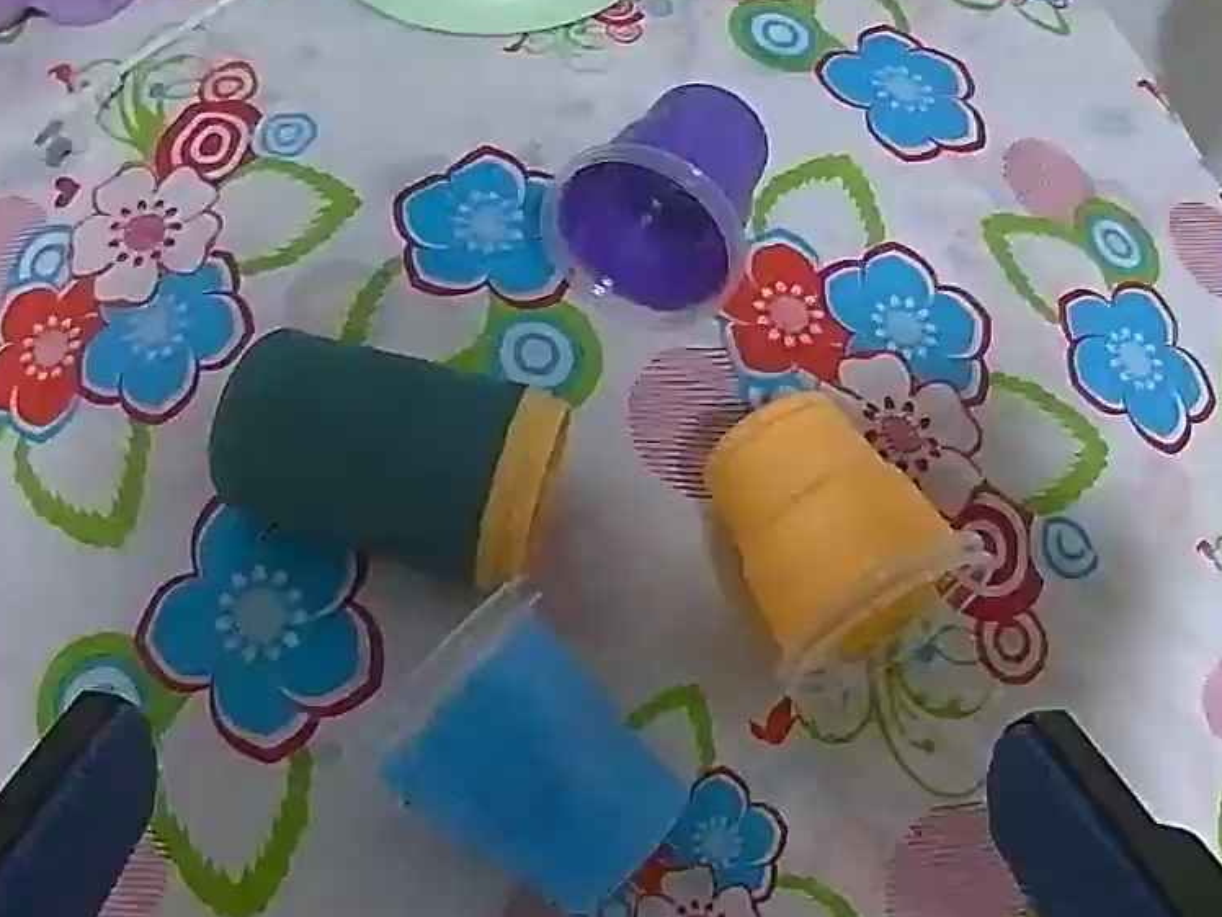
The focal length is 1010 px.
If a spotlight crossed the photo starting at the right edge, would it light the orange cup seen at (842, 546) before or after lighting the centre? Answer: Before
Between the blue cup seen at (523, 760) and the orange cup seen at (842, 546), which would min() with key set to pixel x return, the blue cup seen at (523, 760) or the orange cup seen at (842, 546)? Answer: The blue cup
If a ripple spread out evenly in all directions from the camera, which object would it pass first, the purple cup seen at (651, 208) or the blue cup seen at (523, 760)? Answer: The blue cup
